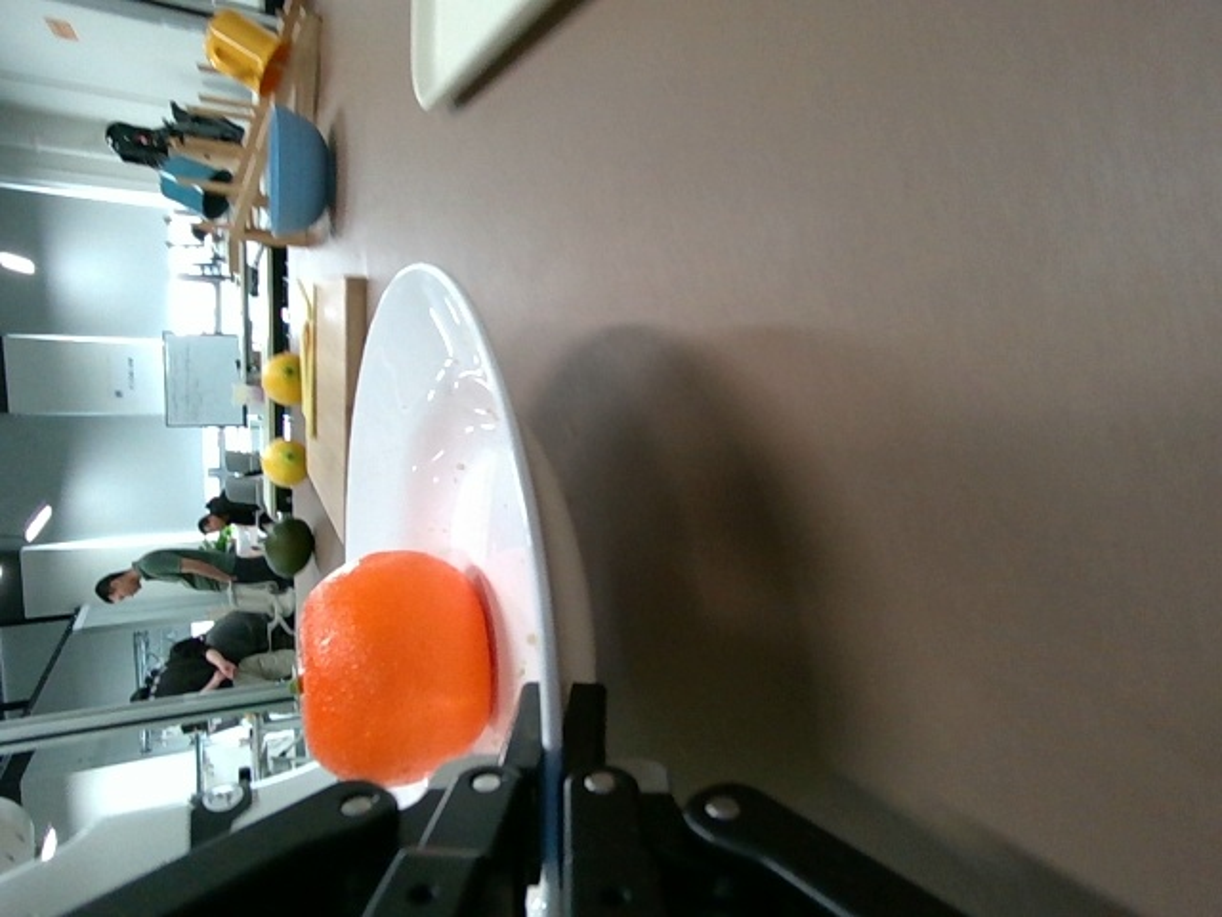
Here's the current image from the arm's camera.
How wide should I open the fingers to get around the orange located at 392,631?
(A) 5.5 cm
(B) 3.7 cm
(A) 5.5 cm
Can you tell me whether the orange located at 392,631 or the plate located at 443,459 is closer to the camera?
(A) the plate
(B) the orange
(B) the orange
Tell me how far it is between the plate located at 443,459 and the orange located at 392,631.
(A) 7.3 cm
(B) 2.2 cm
(C) 3.2 cm
(D) 4.9 cm
(A) 7.3 cm
